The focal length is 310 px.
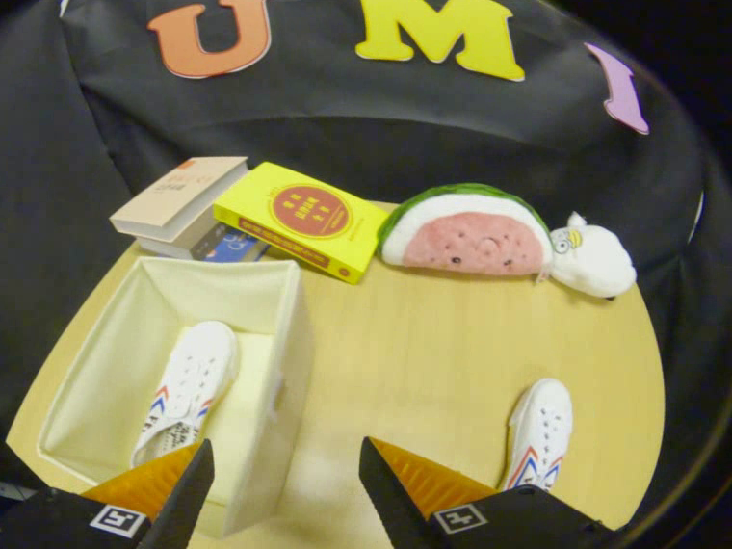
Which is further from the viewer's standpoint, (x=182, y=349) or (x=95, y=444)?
(x=182, y=349)

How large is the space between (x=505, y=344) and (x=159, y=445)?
0.467m

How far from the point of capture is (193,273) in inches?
11.33

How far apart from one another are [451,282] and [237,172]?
1.536ft

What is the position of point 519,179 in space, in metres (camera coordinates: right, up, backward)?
(0.385, 0.268, -0.651)

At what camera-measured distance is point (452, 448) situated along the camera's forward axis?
29.0 cm

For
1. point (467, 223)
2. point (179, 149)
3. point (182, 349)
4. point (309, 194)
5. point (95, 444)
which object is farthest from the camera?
point (179, 149)

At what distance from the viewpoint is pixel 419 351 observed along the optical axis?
396 millimetres

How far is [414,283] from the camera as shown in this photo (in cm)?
49.4

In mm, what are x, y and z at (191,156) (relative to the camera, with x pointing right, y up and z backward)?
(-436, 382, -678)

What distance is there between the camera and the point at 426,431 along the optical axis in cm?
30.6

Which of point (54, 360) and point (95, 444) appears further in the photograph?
point (54, 360)

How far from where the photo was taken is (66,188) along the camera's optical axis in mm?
515

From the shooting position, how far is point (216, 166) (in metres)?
0.557

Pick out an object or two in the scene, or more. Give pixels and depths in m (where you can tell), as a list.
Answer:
- small white plush (591, 256)
- open cream fabric storage box (286, 341): 0.232 m
- watermelon plush (468, 230): 0.436 m

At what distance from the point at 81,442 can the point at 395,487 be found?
0.970 ft

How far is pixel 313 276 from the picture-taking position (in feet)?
1.601

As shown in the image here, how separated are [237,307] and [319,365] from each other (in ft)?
0.426
